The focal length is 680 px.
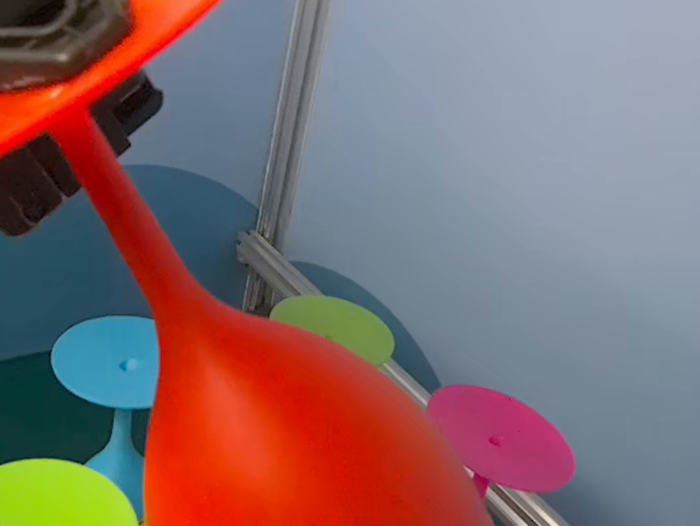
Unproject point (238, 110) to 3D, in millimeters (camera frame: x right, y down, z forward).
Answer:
(-154, -195, 902)

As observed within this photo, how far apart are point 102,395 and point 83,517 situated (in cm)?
6.7

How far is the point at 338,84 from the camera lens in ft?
2.92

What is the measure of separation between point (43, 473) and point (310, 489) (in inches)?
7.32

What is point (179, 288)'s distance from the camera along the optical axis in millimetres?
139

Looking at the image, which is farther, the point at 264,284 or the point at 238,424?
the point at 264,284

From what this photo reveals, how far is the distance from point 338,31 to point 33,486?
0.72 metres

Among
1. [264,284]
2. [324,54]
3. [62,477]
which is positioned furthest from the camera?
[264,284]

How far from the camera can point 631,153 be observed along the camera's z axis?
0.61 m

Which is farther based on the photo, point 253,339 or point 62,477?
point 62,477

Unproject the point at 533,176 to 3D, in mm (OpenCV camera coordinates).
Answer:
(173, -81, 685)

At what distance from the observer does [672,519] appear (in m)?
0.62

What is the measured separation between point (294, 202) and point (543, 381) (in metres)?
0.44

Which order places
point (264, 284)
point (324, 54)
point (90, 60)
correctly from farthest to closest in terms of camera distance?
1. point (264, 284)
2. point (324, 54)
3. point (90, 60)

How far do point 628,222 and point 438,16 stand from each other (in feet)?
0.96

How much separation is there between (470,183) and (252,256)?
1.172ft

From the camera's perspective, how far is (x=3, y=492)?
0.26m

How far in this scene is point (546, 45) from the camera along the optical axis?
2.157 ft

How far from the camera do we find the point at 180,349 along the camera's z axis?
0.14 metres

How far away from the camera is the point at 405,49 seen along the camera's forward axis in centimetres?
79.3

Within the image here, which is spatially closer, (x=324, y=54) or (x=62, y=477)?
(x=62, y=477)

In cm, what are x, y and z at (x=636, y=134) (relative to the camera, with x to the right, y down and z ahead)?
(23.6, -10.3, 60.4)

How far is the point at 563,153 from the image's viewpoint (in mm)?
658
